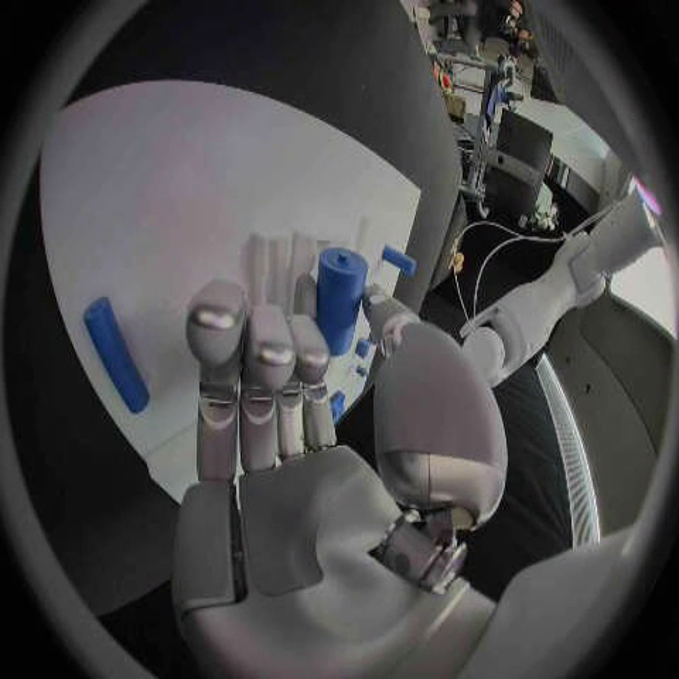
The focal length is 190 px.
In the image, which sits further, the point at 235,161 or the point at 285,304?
the point at 285,304

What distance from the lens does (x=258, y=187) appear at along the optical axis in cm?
8.9

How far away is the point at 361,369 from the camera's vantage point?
31.5cm

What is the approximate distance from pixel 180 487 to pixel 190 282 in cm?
15.8

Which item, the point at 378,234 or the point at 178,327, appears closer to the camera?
the point at 178,327

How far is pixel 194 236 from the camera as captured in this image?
7.5 cm

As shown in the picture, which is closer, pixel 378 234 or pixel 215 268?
pixel 215 268

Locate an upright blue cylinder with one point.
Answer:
(340,296)

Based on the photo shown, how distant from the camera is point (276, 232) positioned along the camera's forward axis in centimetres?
11.2

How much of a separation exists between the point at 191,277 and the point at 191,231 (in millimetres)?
20

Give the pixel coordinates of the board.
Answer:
(170, 186)

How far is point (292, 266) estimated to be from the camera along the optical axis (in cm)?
13.4

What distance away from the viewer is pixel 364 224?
0.579 ft

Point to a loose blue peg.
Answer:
[113, 355]

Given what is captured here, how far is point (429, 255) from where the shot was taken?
1.485 ft

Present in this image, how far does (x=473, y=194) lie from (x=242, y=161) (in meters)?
1.243

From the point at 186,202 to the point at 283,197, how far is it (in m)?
0.058

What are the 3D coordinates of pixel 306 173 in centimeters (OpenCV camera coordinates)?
(-1.9, -8.7, 10.7)

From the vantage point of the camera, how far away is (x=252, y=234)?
10.0 centimetres

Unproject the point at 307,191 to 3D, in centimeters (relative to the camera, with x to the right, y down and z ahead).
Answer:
(-1.8, -8.0, 11.4)
